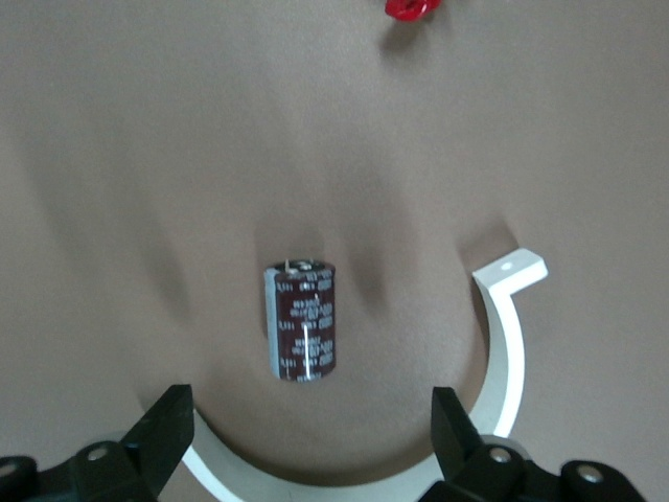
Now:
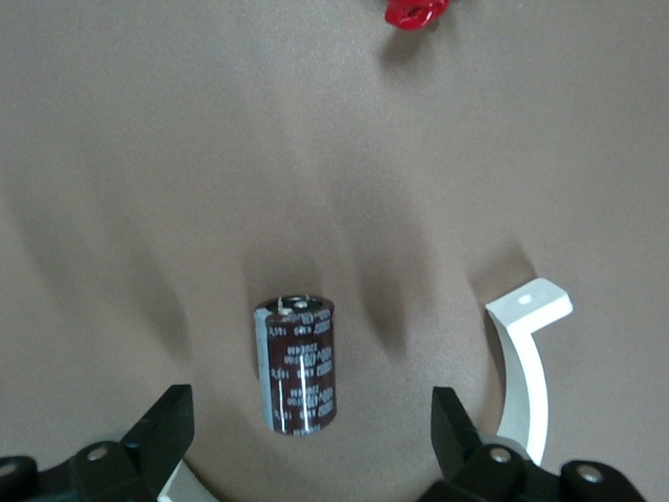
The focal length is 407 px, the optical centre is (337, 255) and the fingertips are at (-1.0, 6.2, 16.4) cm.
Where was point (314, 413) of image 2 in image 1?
[315, 362]
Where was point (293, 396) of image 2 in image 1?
[297, 346]
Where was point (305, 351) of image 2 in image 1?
[308, 305]
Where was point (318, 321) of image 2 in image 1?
[321, 279]
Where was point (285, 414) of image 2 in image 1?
[290, 362]
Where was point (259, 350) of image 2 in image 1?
[268, 306]
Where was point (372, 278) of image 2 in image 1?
[370, 246]
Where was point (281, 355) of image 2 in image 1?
[288, 308]
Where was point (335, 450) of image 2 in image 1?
[333, 400]
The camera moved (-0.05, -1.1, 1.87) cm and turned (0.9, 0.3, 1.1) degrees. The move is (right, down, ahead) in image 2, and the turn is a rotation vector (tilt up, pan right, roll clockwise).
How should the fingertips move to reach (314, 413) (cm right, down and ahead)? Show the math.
In image 1: (315, 362)
Lens distortion: small
With the camera's turn undone = (315, 362) rotated by (-0.9, -0.3, -1.1) degrees = (315, 369)
Parallax in y = 369 - 413 = -44 px
Pixels from centre = 369 - 255 = 114 px
Depth = (focal length · move down - pixels from centre · move ahead) / parallax = (407 · (-1.1) - 114 · 1.87) / (-44) = (-447.7 - 213.18) / (-44) = -660.88 / (-44) = 15.0 cm
Right of the camera = (x - centre x) · depth / focal length = (314 - 337) · 15.0 / 407 = -0.8 cm
Down from the camera = (y - centre y) · depth / focal length = (413 - 255) · 15.0 / 407 = 5.8 cm
Offset = (right, down, depth) - fingertips = (-0.8, 5.8, 15.0) - (-1.0, 6.2, 16.4) = (0.2, -0.4, -1.4) cm
Would closing now pinch that exact spot? yes
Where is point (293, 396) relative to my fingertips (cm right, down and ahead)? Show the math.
In image 1: (297, 346)
Lens distortion: small
With the camera's turn undone = (297, 346) rotated by (-0.9, -0.3, -1.1) degrees = (297, 354)
Parallax in y = 354 - 396 = -42 px
Pixels from centre = 354 - 255 = 99 px
Depth = (focal length · move down - pixels from centre · move ahead) / parallax = (407 · (-1.1) - 99 · 1.87) / (-42) = (-447.7 - 185.13) / (-42) = -632.83 / (-42) = 15.1 cm
Right of the camera = (x - centre x) · depth / focal length = (293 - 337) · 15.1 / 407 = -1.6 cm
Down from the camera = (y - centre y) · depth / focal length = (396 - 255) · 15.1 / 407 = 5.2 cm
Offset = (right, down, depth) - fingertips = (-1.6, 5.2, 15.1) - (-1.0, 6.2, 16.4) = (-0.6, -1.0, -1.3) cm
Would closing now pinch that exact spot? maybe
